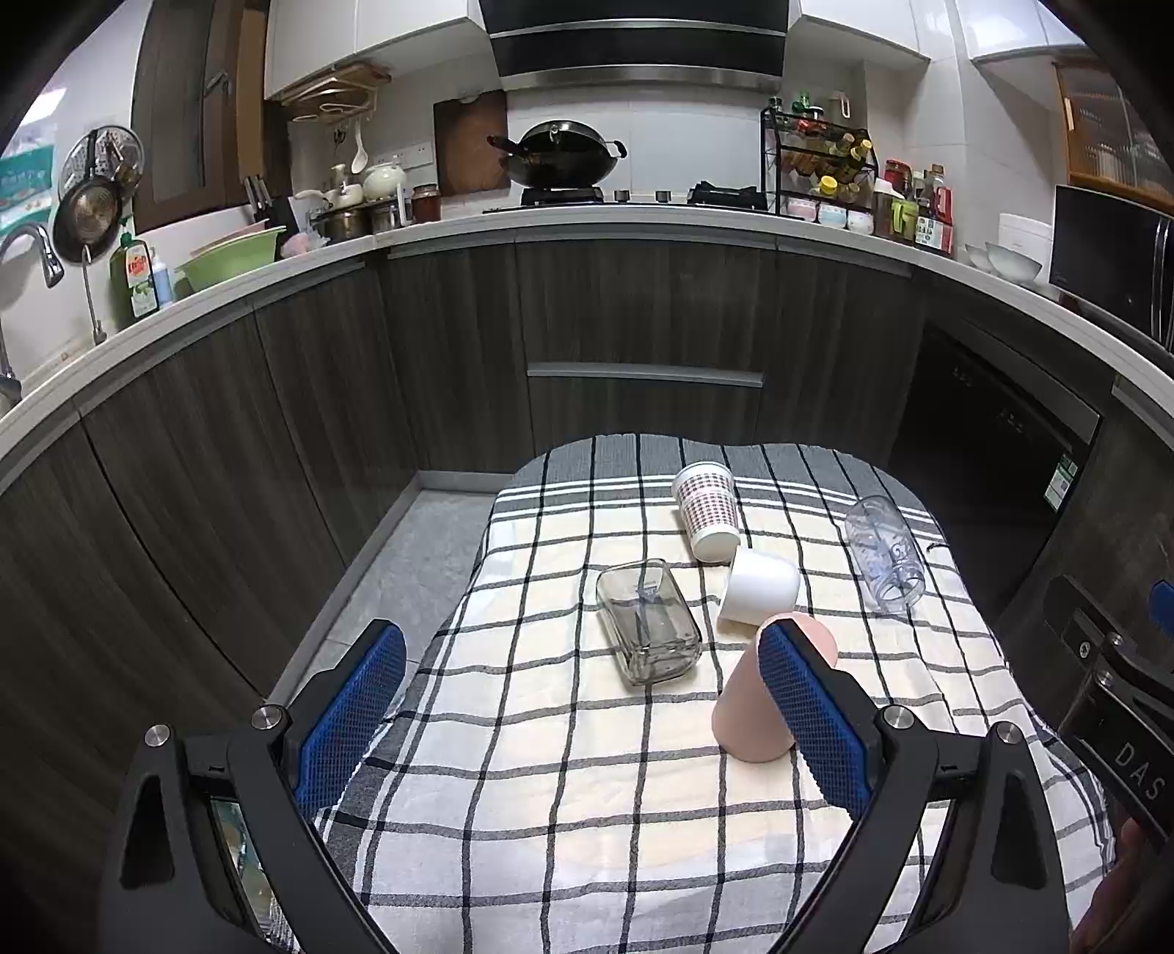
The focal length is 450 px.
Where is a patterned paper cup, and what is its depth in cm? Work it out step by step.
Pixel: (706, 511)
Edge pixels: (696, 462), (722, 563)
Apparent size = sqrt((722 - 696)**2 + (563 - 462)**2) = 104 px
Real size ~ 11.3 cm
Depth = focal length * real size / apparent size = 450 * 11.3 / 104 = 48.9 cm
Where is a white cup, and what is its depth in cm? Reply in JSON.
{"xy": [760, 587], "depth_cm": 35.5}
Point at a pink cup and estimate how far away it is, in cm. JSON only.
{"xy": [749, 712], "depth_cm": 26.0}
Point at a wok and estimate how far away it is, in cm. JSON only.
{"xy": [560, 155], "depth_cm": 89.2}
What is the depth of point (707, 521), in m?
0.439
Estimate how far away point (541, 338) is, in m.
1.055
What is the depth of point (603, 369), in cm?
107.8
